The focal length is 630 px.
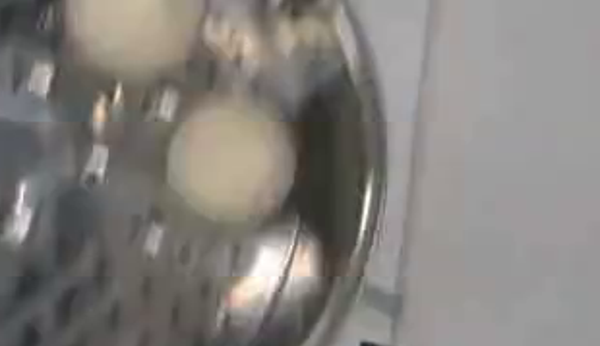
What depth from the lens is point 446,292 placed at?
563 millimetres

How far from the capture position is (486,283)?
563mm

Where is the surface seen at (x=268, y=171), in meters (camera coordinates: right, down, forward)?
(-0.018, -0.001, 0.337)

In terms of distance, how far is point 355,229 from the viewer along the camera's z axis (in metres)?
0.330

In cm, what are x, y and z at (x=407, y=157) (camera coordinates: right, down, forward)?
(9.9, -1.4, 63.6)

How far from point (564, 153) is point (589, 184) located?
3.5 cm

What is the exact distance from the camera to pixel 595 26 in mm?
631

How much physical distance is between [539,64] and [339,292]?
382 millimetres

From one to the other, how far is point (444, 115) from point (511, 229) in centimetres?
12.2

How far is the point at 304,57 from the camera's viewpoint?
0.348 metres

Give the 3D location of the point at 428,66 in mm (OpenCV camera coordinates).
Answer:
(123, -104, 663)

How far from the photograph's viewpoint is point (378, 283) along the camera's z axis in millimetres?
581

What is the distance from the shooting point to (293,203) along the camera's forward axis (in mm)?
352

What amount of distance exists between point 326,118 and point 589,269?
361mm

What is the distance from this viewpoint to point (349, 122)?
0.341 meters

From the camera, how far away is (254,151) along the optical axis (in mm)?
337
